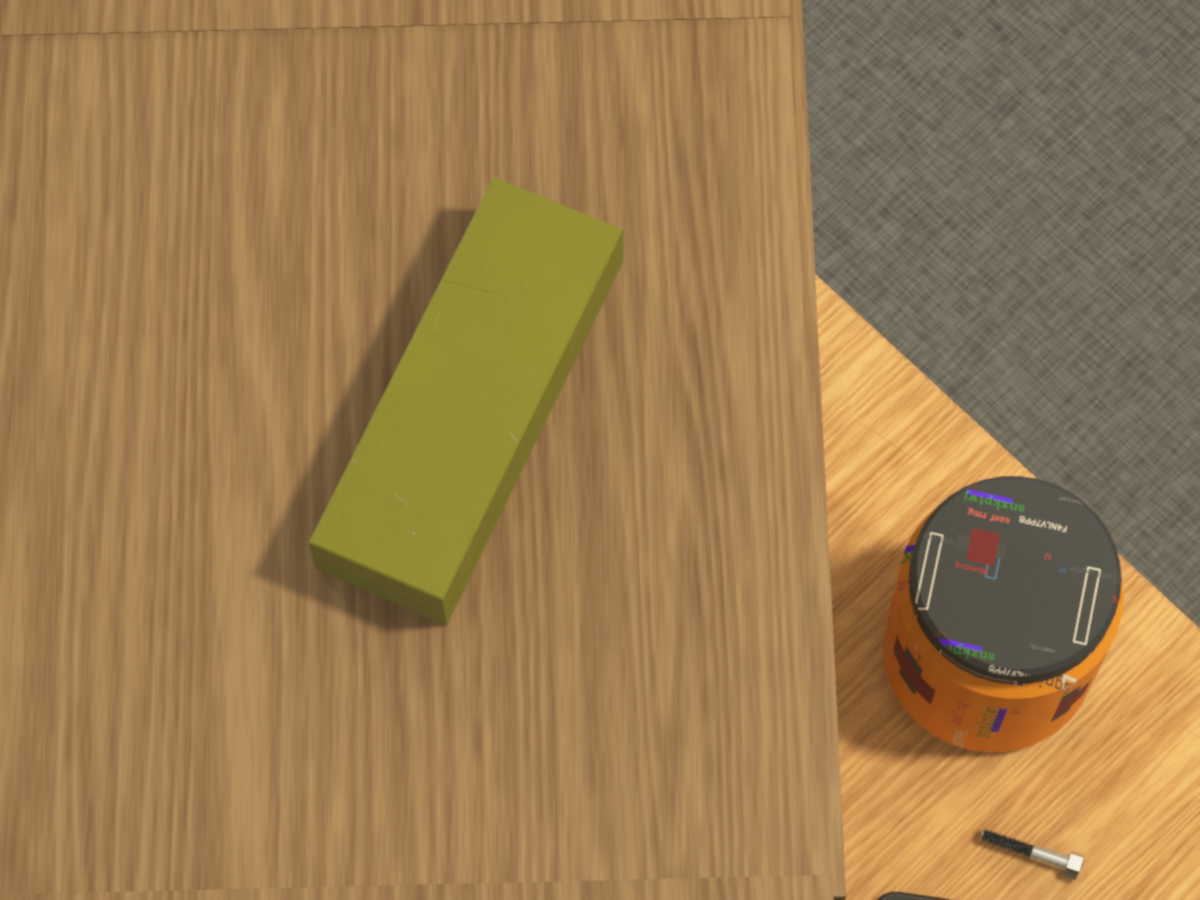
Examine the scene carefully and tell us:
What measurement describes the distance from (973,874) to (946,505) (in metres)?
0.153

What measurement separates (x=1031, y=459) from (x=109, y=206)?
1.170 metres

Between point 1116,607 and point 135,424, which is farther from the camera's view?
point 1116,607

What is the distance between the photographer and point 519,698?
2.894 ft

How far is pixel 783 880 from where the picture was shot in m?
0.864

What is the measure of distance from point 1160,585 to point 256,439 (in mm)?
1178

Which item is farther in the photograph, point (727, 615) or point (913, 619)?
point (913, 619)

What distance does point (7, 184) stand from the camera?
93.7 centimetres

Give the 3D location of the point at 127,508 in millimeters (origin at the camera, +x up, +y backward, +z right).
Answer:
(-16, -902, -132)

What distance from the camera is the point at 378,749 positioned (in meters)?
0.878

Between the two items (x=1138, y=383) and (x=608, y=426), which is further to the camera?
(x=1138, y=383)

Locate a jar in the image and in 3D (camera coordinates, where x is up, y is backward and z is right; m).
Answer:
(1002, 613), at (-0.059, -1.172, 0.146)

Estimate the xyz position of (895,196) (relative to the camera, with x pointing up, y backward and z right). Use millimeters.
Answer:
(164, -2091, 191)

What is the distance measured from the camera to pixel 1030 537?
3.876 ft

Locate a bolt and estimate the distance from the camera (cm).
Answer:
(1038, 853), 123.6 cm

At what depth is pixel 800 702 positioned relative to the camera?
881mm

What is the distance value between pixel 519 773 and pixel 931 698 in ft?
1.224

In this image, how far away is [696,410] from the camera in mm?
911

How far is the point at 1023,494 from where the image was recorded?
3.896 feet
